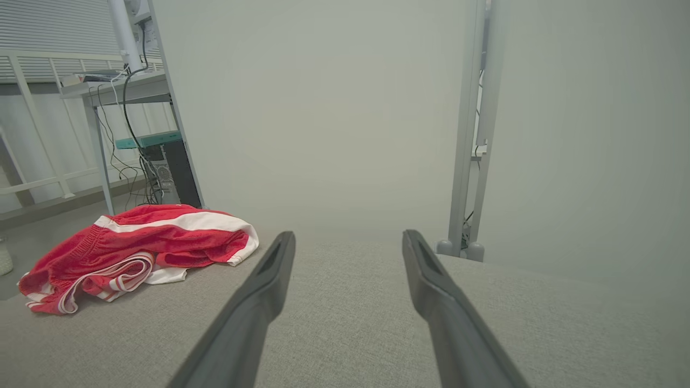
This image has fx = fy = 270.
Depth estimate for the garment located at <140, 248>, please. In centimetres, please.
36.9 cm.

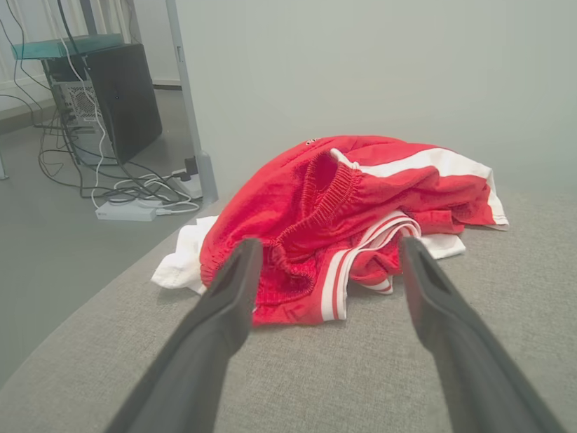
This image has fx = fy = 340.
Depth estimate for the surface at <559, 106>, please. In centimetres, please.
59.2 cm.

